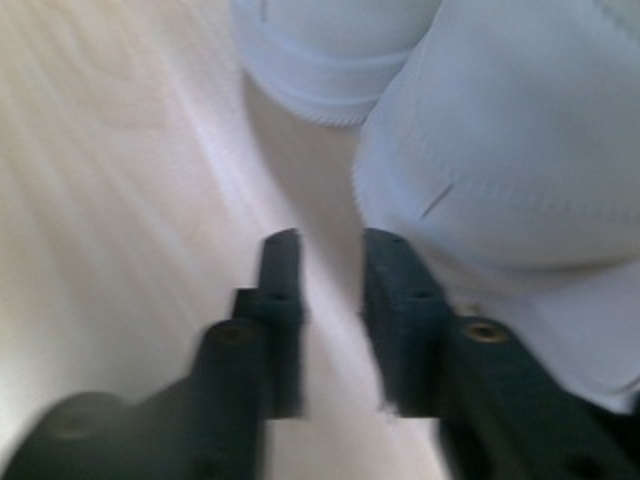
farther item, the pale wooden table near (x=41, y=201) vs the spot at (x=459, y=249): the pale wooden table near (x=41, y=201)
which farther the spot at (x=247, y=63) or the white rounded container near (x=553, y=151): the spot at (x=247, y=63)
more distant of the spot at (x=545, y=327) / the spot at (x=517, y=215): the spot at (x=545, y=327)
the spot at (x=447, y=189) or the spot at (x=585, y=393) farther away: the spot at (x=585, y=393)
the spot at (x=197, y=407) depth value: 2.3 inches
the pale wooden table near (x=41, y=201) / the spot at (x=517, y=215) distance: 6.9 inches
